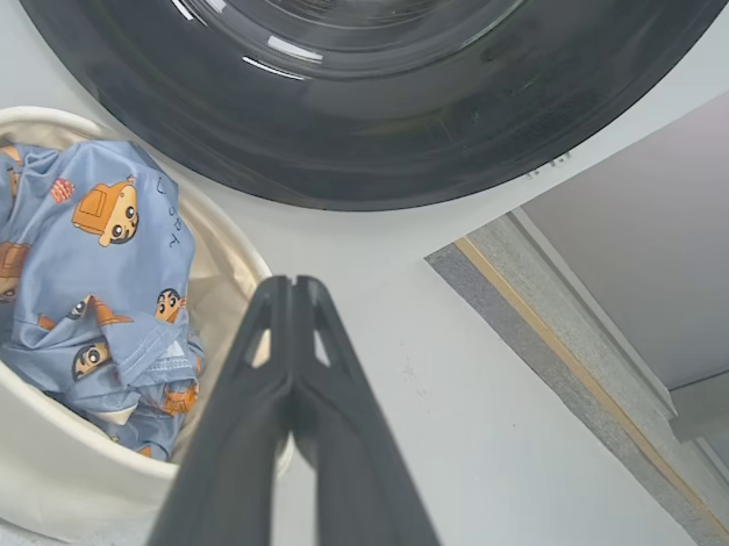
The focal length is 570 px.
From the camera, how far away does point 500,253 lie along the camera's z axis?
137.8 cm

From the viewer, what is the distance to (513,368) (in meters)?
1.450

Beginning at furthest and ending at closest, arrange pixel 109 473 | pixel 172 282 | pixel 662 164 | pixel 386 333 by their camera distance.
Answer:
pixel 662 164
pixel 386 333
pixel 172 282
pixel 109 473

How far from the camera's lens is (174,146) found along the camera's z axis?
1.441 feet

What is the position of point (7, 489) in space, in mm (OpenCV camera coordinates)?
(-255, 156, 393)

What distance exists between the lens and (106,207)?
40.3cm

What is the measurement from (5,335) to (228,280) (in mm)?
210

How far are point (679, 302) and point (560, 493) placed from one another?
0.746m

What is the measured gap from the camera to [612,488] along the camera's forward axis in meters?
1.584

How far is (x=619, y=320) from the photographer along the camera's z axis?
1817 mm

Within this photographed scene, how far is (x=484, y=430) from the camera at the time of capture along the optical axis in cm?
120.7

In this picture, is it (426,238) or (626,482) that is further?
(626,482)

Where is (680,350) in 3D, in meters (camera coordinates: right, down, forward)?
(0.965, 0.235, 1.854)

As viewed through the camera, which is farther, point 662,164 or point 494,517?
point 662,164

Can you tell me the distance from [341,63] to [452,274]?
3.217 ft

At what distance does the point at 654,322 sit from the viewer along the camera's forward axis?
1.803 m

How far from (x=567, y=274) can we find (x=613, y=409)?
14.78 inches

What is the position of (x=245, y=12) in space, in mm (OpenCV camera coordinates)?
(-92, -204, 426)

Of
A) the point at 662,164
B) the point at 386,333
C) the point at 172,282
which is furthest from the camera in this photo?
the point at 662,164

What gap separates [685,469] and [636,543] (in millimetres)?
358

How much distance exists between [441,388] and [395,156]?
0.786 m

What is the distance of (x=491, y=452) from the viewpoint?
1190mm

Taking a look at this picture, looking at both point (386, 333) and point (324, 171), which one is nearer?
point (324, 171)
